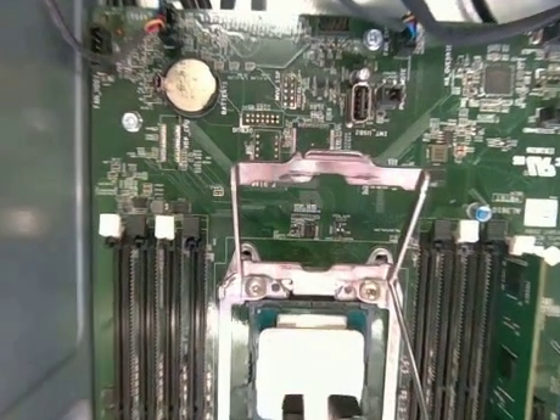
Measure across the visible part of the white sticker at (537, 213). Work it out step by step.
Actual size ≈ 1.4 cm
Edges: (525, 213), (556, 213)
Size in the image = 556 - 525 = 31 px
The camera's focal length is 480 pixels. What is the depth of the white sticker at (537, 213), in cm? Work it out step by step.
Distance = focal length × actual size / size in the image = 480 × 1.4 / 31 = 21.7 cm
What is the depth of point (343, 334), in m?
0.196
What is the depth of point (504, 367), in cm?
19.2
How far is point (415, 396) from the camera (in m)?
0.207
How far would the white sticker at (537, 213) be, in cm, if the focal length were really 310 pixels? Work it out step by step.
Distance = focal length × actual size / size in the image = 310 × 1.4 / 31 = 14.0 cm
